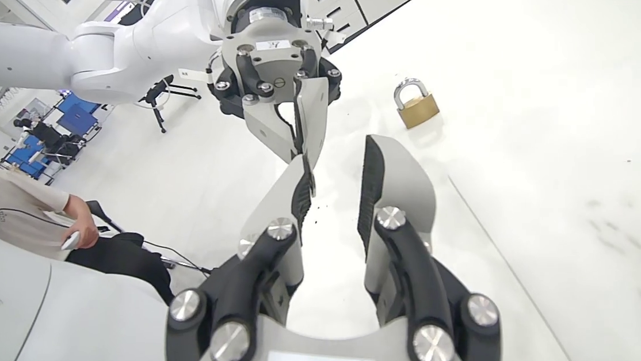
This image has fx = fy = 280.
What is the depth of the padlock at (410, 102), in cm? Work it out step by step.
Real size ≈ 4.0 cm
Endpoints: (398, 109), (429, 93)
Apparent size = √((429 - 398)² + (109 - 93)²) = 35 px
Depth = focal length · real size / apparent size = 280 · 4.0 / 35 = 32.0 cm
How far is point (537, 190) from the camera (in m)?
0.225
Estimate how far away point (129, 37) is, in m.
0.322
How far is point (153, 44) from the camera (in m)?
0.315
